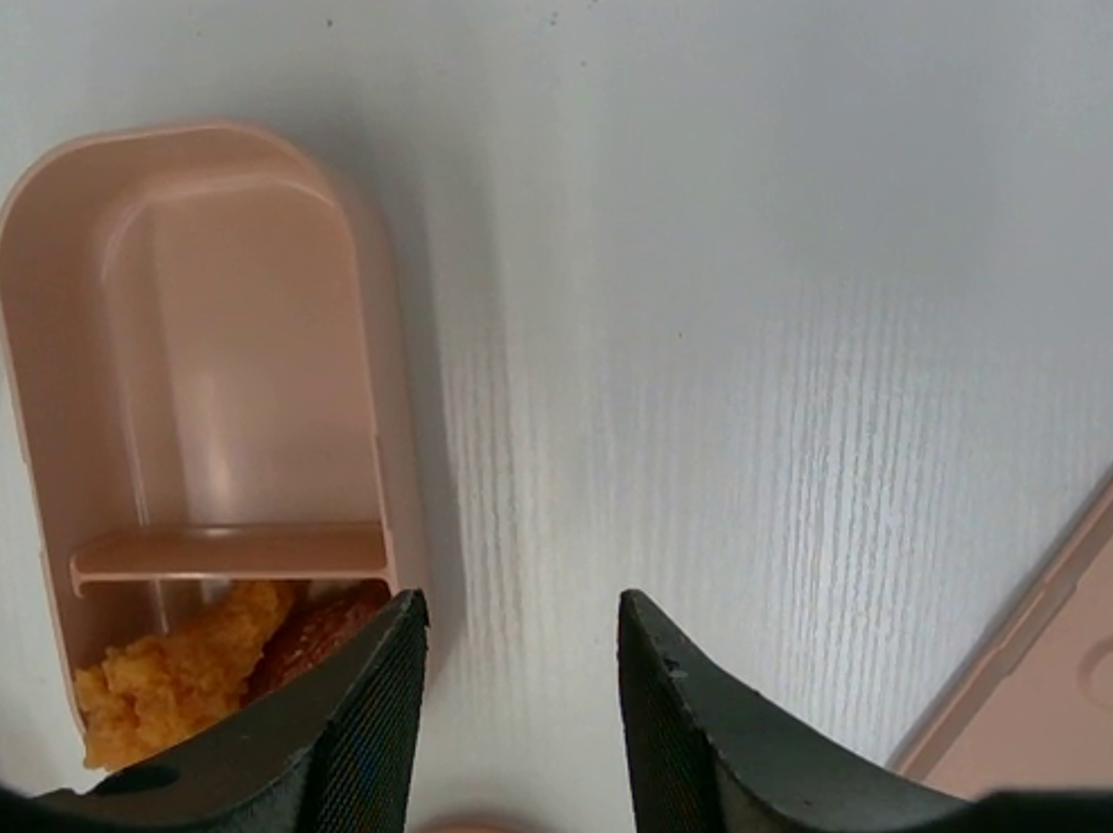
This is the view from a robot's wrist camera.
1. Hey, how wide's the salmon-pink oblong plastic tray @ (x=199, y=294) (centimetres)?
10.7 cm
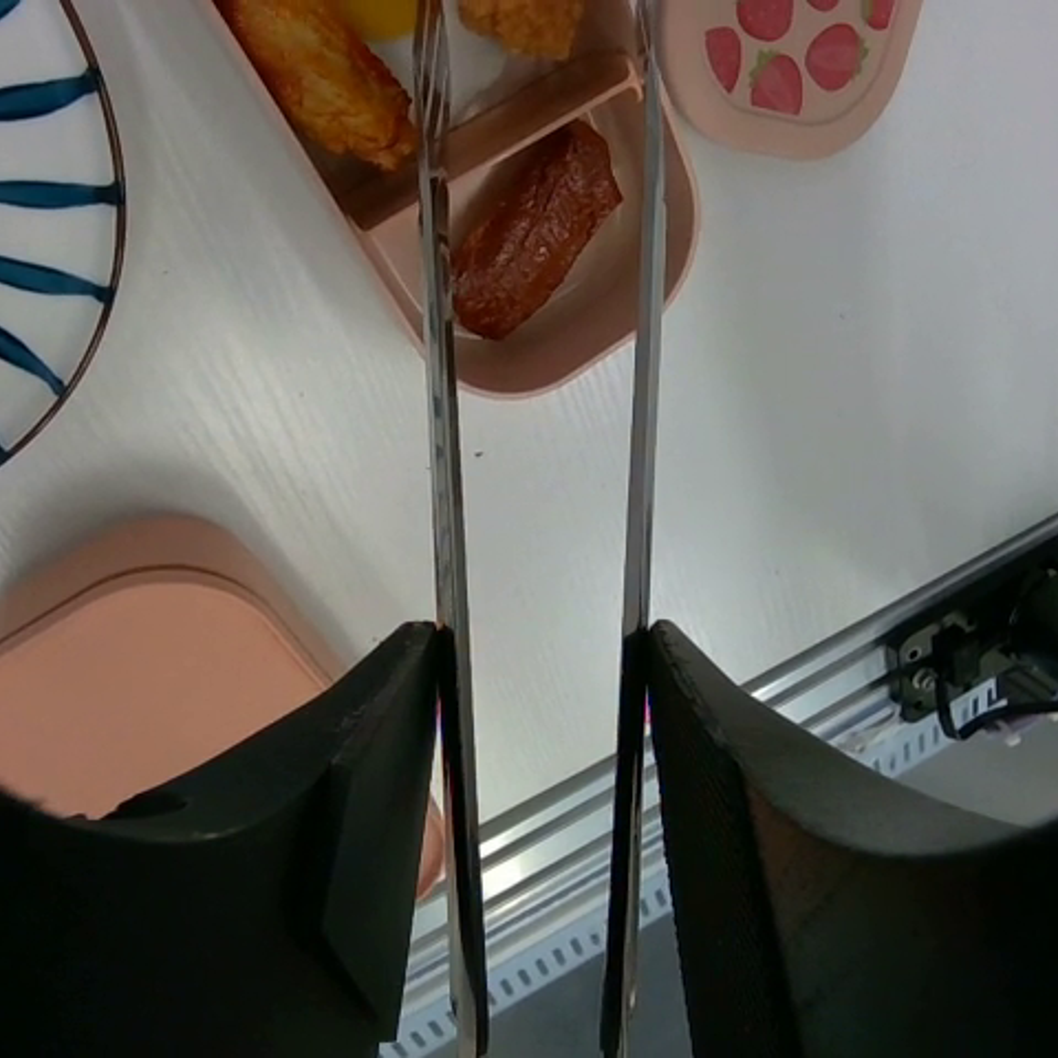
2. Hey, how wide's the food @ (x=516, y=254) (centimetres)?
3.1 cm
